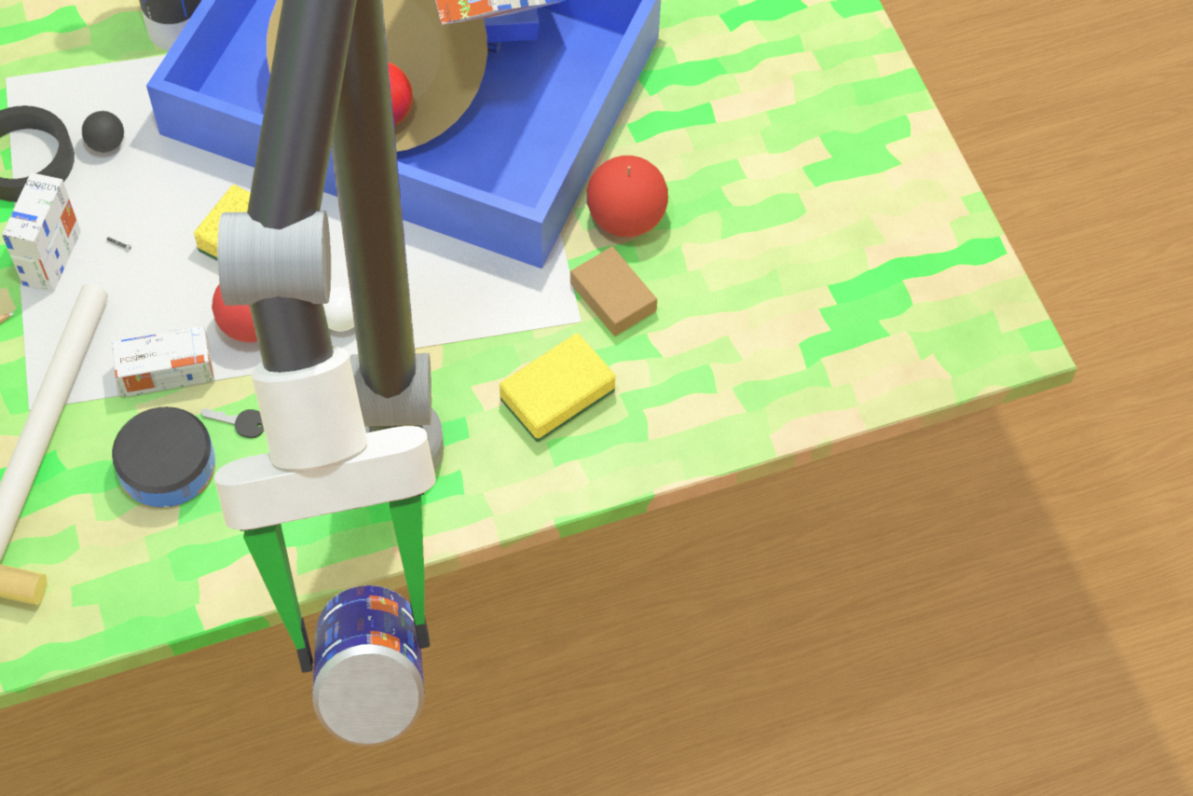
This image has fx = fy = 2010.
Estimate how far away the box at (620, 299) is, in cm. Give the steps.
Actual size ≈ 7.6 cm
Endpoints: (588, 260), (639, 321)
Size in pixels = √((639 − 588)² + (321 − 260)²) = 80 px
Depth = focal length × actual size ÷ size in pixels = 2010 × 7.6 ÷ 80 = 190.9 cm
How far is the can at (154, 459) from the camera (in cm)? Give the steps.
Actual size ≈ 8.3 cm
Endpoints: (117, 474), (210, 439)
Size in pixels = √((210 − 117)² + (474 − 439)²) = 99 px
Depth = focal length × actual size ÷ size in pixels = 2010 × 8.3 ÷ 99 = 168.5 cm
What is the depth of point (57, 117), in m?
1.915
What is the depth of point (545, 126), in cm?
194.7
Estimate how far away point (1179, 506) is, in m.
2.523
